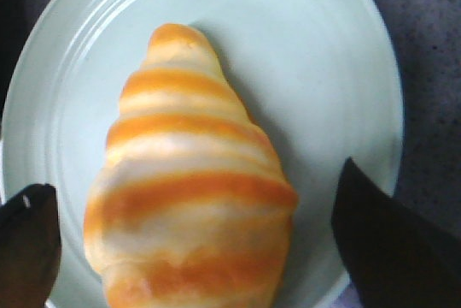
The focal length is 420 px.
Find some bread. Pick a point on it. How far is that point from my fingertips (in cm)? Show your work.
Where the fingertips would meet: pixel (196, 211), depth ≈ 11.7 cm
Bread: pixel (192, 202), depth ≈ 12.8 cm
Forward = object depth - fingertip depth = 12.8 - 11.7 = 1.1 cm
Right of the fingertips ≈ -0.1 cm
Down from the fingertips ≈ 0.0 cm
Total distance = sqrt(forward^2 + right^2 + down^2) = sqrt(1.1^2 + (-0.1)^2 + 0.0^2) = 1.1 cm
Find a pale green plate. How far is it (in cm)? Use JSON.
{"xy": [293, 24], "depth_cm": 18.5}
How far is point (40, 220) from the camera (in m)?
0.10
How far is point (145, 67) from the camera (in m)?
0.18
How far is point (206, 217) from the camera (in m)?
0.13
